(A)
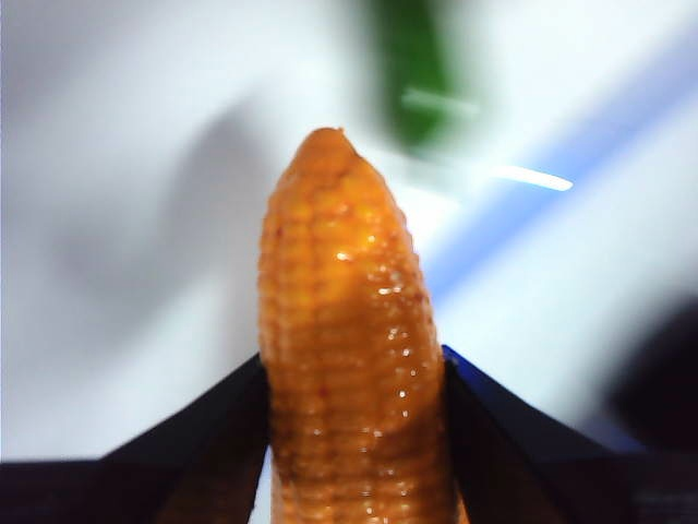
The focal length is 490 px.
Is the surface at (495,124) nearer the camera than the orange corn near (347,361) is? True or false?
False.
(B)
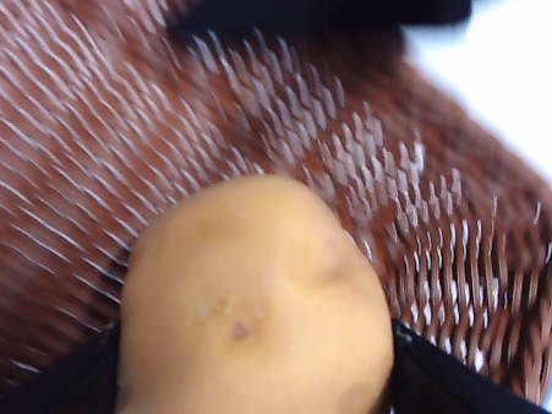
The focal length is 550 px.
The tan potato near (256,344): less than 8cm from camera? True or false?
False.
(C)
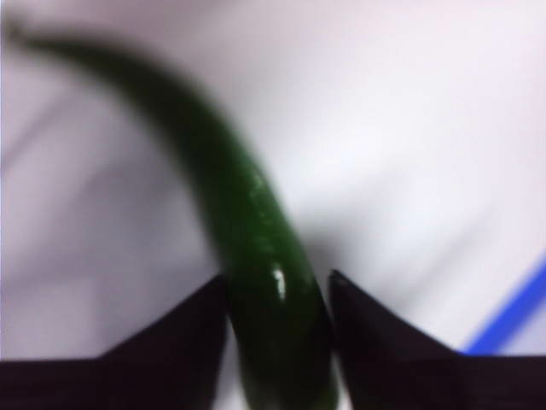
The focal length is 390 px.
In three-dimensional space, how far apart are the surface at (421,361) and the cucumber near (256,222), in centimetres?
About 6.2cm.
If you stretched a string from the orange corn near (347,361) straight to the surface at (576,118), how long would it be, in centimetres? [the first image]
About 17.3cm.
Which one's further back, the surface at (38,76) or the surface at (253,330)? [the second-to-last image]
The surface at (38,76).
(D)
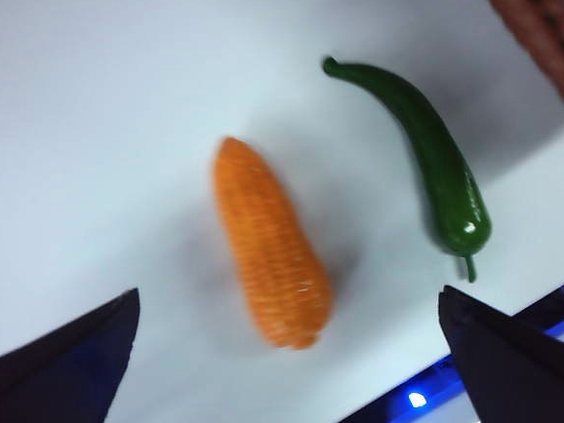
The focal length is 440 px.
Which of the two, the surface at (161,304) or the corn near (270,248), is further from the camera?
The surface at (161,304).
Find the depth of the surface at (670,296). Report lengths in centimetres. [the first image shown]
About 27.1cm.
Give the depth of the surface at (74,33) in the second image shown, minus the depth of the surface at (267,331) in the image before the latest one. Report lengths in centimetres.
8.6cm.
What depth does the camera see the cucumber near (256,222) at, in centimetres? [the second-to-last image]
About 11.6cm.
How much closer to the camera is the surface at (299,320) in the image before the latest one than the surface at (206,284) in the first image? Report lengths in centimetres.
8.3cm.
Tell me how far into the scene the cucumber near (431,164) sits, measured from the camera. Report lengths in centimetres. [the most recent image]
About 27.4cm.
